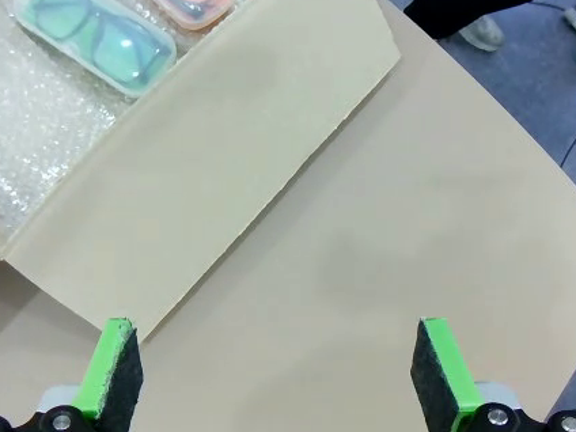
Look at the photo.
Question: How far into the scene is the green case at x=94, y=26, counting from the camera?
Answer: Approx. 37.0 cm.

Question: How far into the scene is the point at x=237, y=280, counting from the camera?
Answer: Approx. 39.2 cm.

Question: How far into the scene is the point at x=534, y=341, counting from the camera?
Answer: Approx. 42.8 cm.

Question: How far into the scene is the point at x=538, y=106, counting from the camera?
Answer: Approx. 148.7 cm.

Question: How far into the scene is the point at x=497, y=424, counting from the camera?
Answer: Approx. 9.0 cm.

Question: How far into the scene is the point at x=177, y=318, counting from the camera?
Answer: Approx. 38.1 cm.

